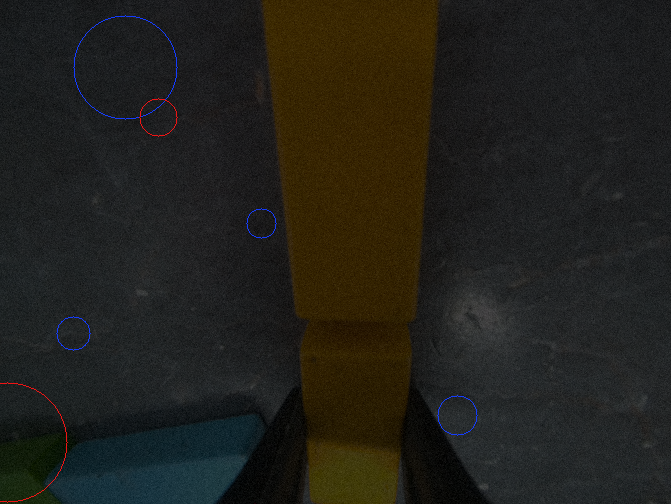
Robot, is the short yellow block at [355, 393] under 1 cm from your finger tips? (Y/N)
N
